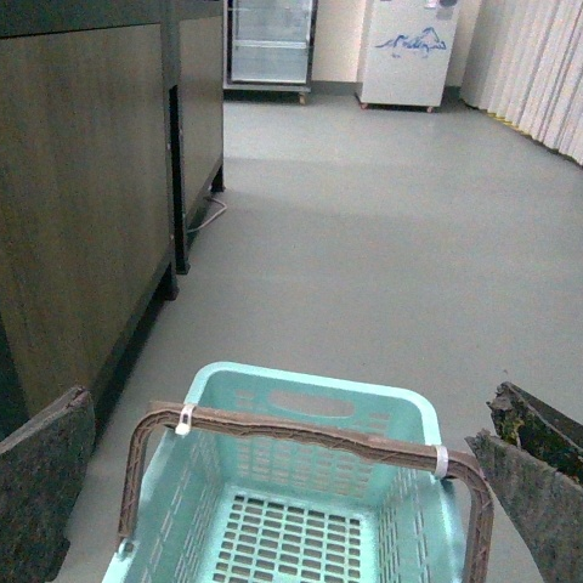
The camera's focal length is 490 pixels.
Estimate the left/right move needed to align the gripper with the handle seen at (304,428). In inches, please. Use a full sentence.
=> The side-to-side move that centers the gripper on the handle seen at (304,428) is 1.5 in to the right.
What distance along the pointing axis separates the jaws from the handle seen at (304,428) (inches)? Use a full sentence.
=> The handle seen at (304,428) lies ahead of the gripper tips, along the gripper axis, by 7.6 in.
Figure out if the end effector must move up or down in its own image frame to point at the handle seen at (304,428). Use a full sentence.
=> To aim directly at the handle seen at (304,428), the end effector must shift, in its own camera frame, down.
